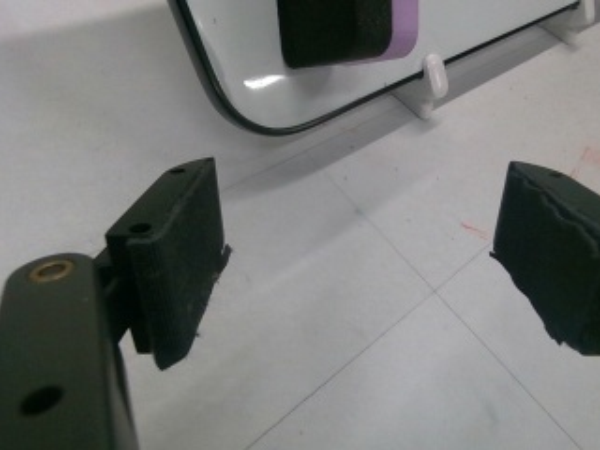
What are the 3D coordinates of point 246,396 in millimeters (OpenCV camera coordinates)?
(-18, 59, 143)

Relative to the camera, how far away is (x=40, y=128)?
0.646ft

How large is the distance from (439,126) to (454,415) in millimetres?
154

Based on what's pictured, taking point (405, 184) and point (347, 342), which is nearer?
point (347, 342)

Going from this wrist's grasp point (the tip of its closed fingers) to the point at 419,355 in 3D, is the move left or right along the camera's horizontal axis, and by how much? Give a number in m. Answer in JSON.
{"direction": "right", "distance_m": 0.033}

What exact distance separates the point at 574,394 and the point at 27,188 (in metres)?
0.240

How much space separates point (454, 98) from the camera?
0.243 meters

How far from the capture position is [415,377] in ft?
0.496

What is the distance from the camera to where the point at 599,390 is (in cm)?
15.5

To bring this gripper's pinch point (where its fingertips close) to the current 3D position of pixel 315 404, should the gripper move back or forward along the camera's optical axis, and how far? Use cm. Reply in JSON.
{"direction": "forward", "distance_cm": 3.6}

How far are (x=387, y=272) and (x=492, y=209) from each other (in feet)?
0.235

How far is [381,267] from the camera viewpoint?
176 millimetres

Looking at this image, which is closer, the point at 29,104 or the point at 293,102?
the point at 293,102

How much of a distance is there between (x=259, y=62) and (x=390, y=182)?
0.085 metres

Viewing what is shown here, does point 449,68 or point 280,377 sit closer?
point 280,377

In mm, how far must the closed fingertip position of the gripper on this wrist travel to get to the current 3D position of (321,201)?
84

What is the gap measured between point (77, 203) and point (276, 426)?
121 millimetres

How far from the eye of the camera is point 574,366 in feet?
0.524

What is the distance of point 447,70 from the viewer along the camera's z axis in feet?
0.846

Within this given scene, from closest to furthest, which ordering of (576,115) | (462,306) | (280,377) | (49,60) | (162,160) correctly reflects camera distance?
(280,377) < (462,306) < (162,160) < (49,60) < (576,115)

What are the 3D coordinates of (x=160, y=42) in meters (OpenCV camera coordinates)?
(-0.079, -0.105, 0.240)

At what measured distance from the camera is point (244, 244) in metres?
0.175

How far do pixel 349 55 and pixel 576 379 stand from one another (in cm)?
15.7

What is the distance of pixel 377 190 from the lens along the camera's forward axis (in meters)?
0.198

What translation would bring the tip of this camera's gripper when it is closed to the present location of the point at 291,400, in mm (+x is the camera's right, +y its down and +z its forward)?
(-17, 66, 37)

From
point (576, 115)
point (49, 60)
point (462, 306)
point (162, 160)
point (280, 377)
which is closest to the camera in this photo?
point (280, 377)

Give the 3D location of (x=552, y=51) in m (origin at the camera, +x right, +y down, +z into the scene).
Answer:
(0.189, -0.130, 0.287)
